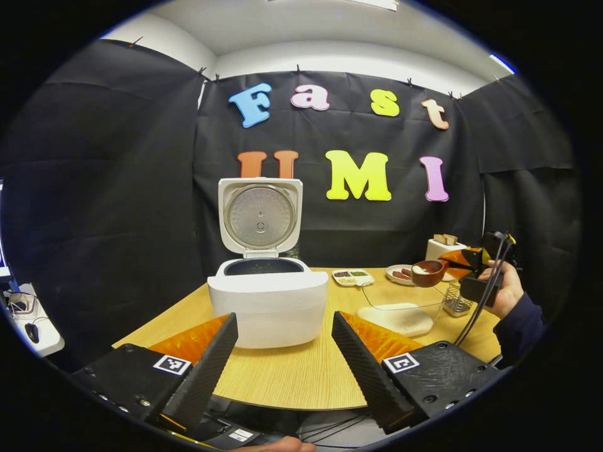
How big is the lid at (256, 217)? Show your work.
True span ≈ 22.1 cm
Edges: (219, 217), (301, 217)
Span in the image = 301 - 219 = 82 px
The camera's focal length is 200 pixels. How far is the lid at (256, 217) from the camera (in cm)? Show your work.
Depth = focal length * true span / span in the image = 200 * 22.1 / 82 = 53.9 cm
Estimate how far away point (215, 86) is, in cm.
87.3
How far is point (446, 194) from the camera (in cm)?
82.5
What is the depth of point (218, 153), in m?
0.93
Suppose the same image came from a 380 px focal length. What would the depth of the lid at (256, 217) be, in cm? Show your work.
Depth = focal length * true span / span in the image = 380 * 22.1 / 82 = 102.4 cm
